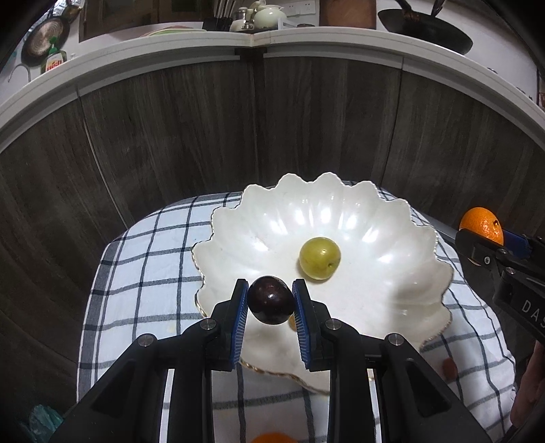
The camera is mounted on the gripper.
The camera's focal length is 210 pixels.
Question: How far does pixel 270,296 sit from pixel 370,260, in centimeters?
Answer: roughly 20.8 cm

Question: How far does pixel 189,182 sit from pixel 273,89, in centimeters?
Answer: roughly 32.9 cm

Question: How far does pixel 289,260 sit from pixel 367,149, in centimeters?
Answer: roughly 33.7 cm

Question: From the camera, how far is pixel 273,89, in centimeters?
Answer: roughly 46.1 cm

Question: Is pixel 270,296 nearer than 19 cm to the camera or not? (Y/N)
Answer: Y

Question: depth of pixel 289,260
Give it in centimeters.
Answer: roughly 27.1 cm

